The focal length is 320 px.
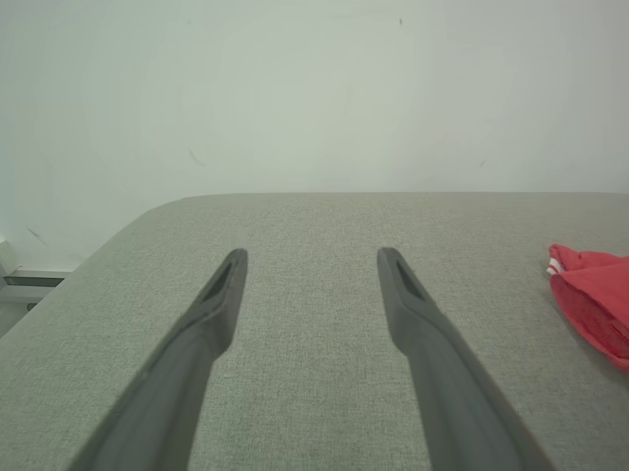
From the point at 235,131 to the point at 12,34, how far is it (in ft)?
1.47

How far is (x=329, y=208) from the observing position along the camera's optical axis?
1.469ft

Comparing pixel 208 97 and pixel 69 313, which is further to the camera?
pixel 208 97

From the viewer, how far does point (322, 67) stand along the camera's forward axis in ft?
1.92

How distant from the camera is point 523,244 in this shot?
0.34 meters

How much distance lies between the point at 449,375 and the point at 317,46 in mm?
618

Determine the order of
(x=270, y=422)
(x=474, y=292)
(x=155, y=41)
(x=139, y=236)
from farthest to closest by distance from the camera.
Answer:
(x=155, y=41) → (x=139, y=236) → (x=474, y=292) → (x=270, y=422)

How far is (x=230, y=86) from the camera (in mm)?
601

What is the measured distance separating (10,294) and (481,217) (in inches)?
40.13

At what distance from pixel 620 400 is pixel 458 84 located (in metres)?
0.56

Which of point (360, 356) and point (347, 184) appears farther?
point (347, 184)

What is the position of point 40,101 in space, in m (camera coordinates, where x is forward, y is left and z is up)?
(0.622, 0.551, 0.272)

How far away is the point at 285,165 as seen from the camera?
66.8 centimetres

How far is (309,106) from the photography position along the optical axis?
616mm

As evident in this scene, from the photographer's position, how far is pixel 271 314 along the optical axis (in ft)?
0.88

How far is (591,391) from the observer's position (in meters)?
0.20

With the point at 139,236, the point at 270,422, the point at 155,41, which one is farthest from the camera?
the point at 155,41

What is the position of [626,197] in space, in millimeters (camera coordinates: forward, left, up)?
(481, -476, 59)

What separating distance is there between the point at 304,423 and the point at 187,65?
0.62 meters

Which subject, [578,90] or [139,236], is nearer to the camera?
[139,236]

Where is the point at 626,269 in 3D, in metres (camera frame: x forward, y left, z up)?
(0.259, -0.259, -0.028)

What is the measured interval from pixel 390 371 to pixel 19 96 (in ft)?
2.79

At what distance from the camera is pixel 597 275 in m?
0.26
